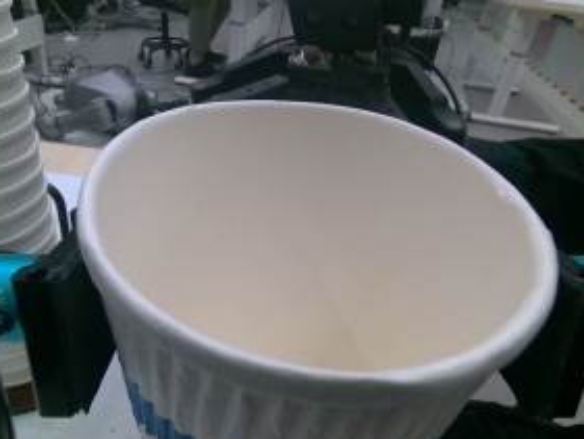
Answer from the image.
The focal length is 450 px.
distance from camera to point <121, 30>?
365.1 cm
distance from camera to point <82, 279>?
7.3 cm
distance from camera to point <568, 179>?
34.2 cm
